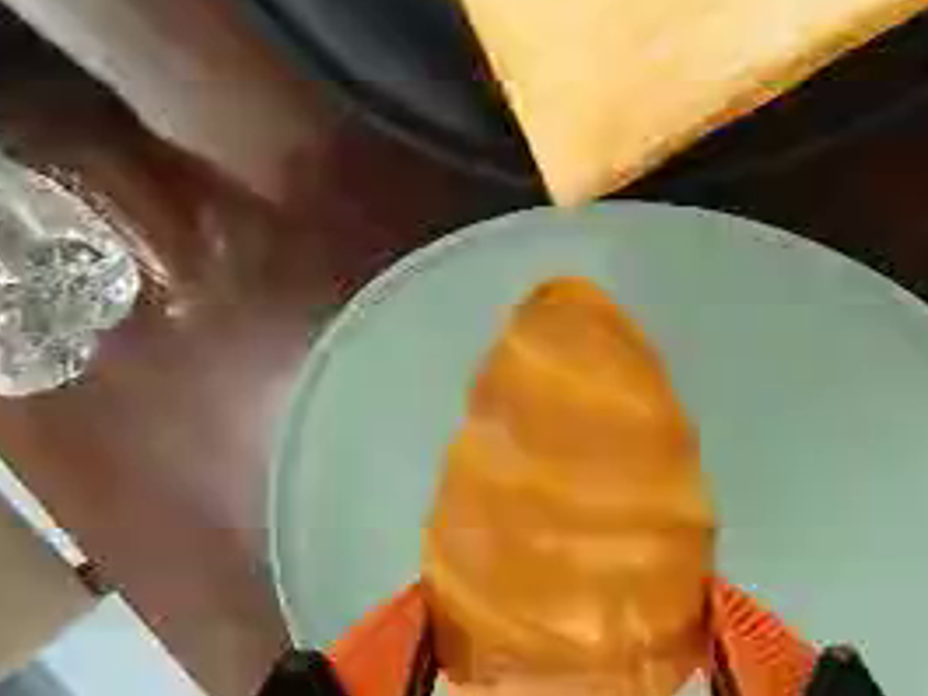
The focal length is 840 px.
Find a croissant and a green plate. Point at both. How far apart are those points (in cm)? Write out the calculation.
Croissant: at (576, 529), depth ≈ 16.4 cm
Green plate: at (908, 512), depth ≈ 21.8 cm
Offset across the image ≈ 8.7 cm
Depth offset = 21.8 − 16.4 = 5.4 cm
Total distance = √(offset across the image² + depth offset²) = √(8.7² + 5.4²) = 10.2 cm
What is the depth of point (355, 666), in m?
0.158
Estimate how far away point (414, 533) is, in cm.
28.0
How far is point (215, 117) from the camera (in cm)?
26.0
